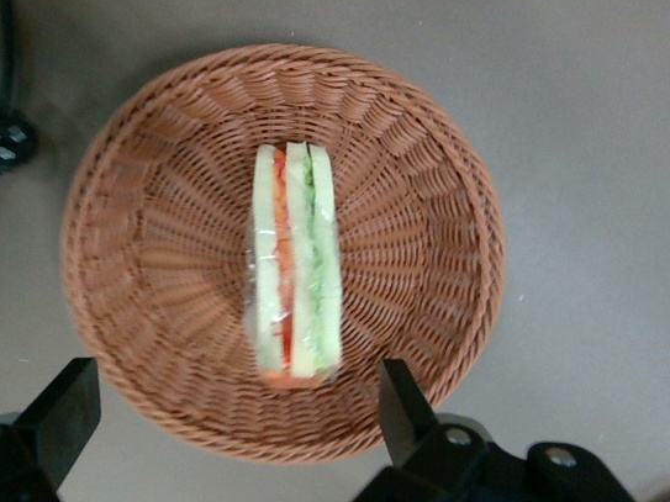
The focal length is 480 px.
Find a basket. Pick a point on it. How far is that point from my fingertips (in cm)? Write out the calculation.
Where the fingertips would meet: pixel (243, 365), depth ≈ 16.3 cm
Basket: pixel (156, 217), depth ≈ 35.3 cm
Forward = object depth − fingertip depth = 35.3 − 16.3 = 19.0 cm
Right of the fingertips ≈ -7.8 cm
Down from the fingertips ≈ -4.8 cm
Straight-line distance = √(forward² + right² + down²) = √(19.0² + (-7.8)² + (-4.8)²) = 21.1 cm
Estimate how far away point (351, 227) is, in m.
0.345
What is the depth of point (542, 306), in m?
0.375
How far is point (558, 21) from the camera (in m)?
0.326
